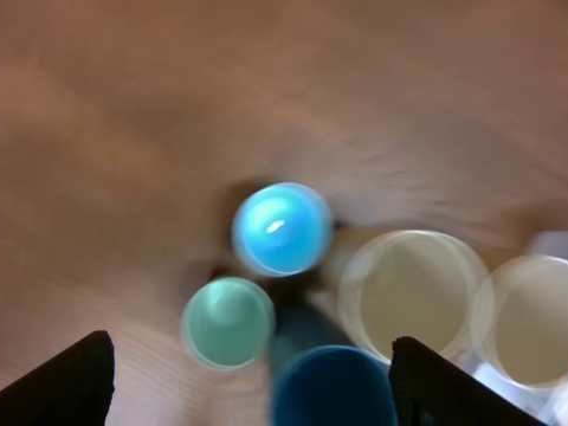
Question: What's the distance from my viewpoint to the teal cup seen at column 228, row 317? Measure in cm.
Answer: 34.7 centimetres

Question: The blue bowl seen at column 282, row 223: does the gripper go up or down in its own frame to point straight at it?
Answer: Down

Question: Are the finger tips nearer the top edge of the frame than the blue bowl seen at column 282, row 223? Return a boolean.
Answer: False

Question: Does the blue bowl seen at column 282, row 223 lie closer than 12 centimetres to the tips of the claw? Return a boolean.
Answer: False

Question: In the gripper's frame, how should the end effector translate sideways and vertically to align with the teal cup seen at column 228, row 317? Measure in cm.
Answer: Left 2.4 centimetres, down 16.4 centimetres

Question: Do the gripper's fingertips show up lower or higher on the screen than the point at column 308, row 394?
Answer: Higher

